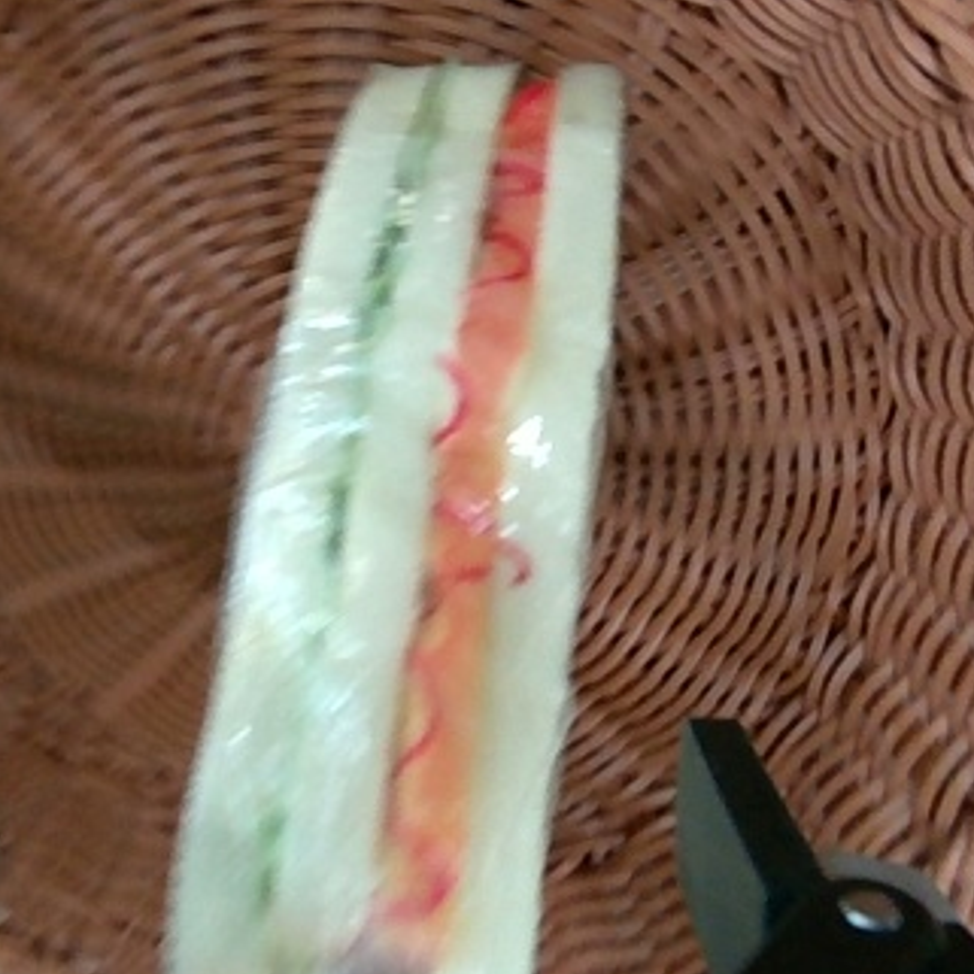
is the sandwich more right than the gripper fingers
(yes/no) yes
What depth does the camera see the sandwich at? Report lengths in inches. 6.4 in
